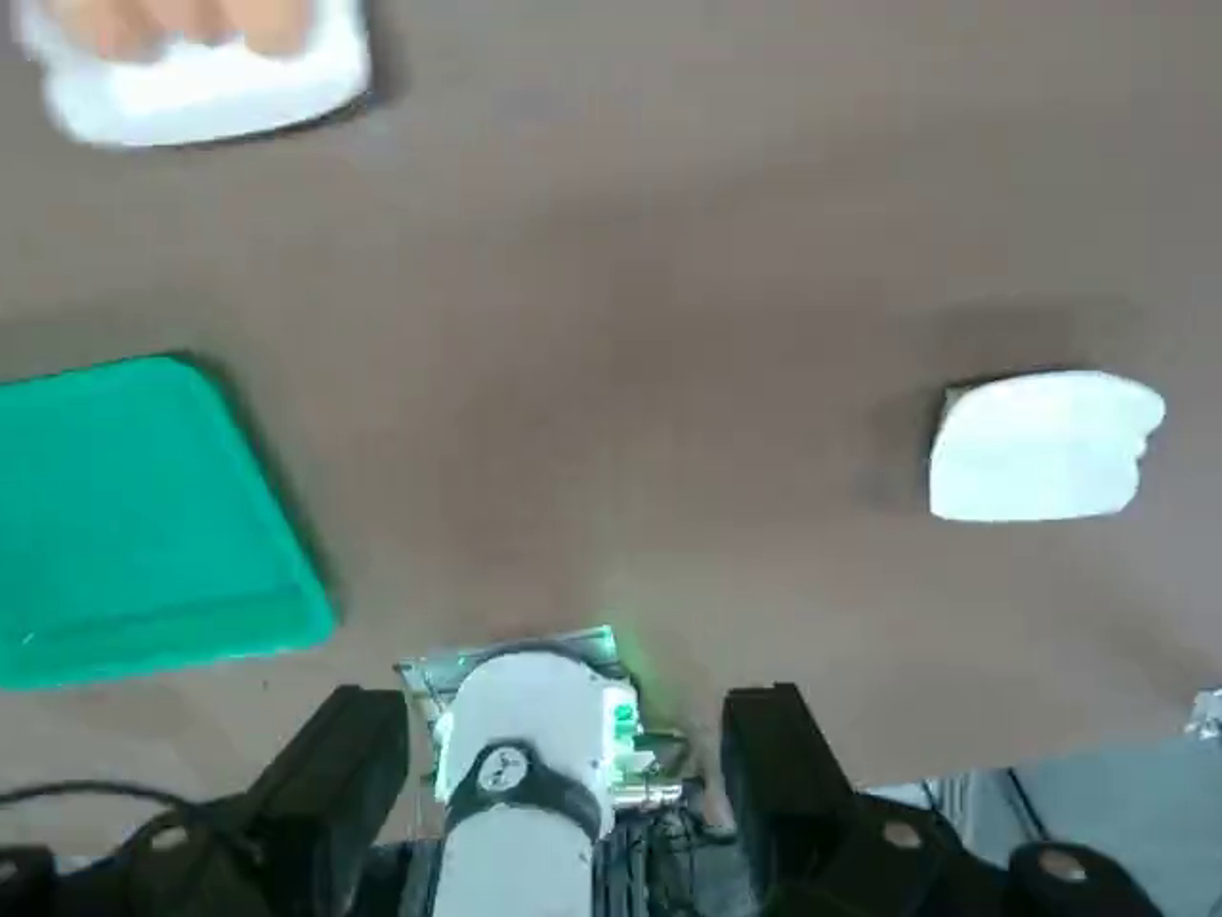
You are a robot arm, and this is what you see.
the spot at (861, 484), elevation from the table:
0.0 cm
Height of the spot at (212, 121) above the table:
1.9 cm
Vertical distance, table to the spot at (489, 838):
18.4 cm
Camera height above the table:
47.0 cm
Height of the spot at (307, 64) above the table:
1.6 cm
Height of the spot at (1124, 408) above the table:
2.7 cm
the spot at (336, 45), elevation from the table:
1.8 cm
